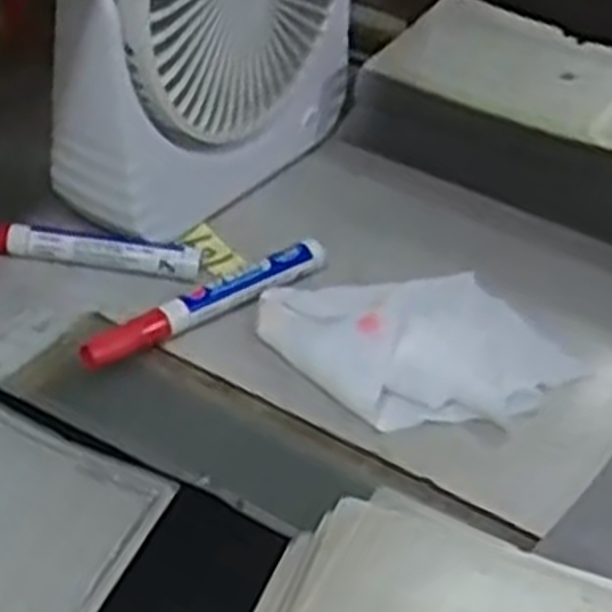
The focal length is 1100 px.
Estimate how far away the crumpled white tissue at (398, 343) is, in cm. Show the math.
Opposite edges: (283, 360), (559, 345)
True size ≈ 12.8 cm
Size in the image = √((559 - 283)² + (360 - 345)²) = 276 px
Depth = focal length × true size / size in the image = 1100 × 12.8 / 276 = 51.0 cm
